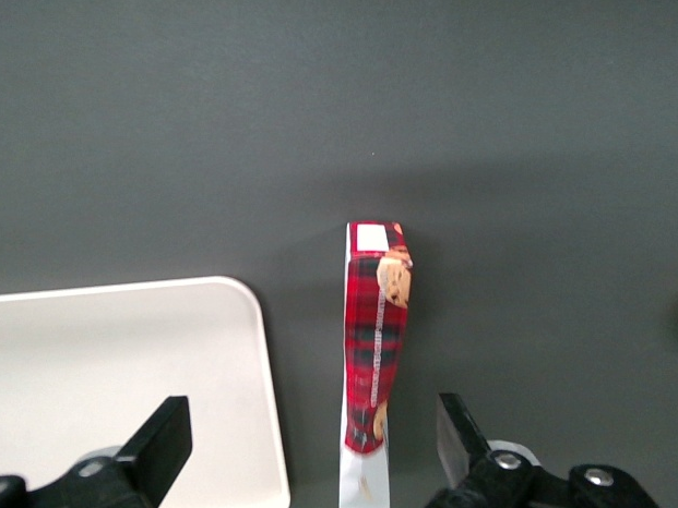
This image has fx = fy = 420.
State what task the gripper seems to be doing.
Picking up a package

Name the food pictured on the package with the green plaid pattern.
Cookies, but the plaid is red and black

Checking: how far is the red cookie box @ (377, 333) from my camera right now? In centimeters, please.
about 27.2 cm

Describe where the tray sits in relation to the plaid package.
The tray is to the left of the plaid package.

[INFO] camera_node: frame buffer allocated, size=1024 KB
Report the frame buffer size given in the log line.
The frame buffer size is 1024 KB.

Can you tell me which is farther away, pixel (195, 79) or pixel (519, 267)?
pixel (519, 267)

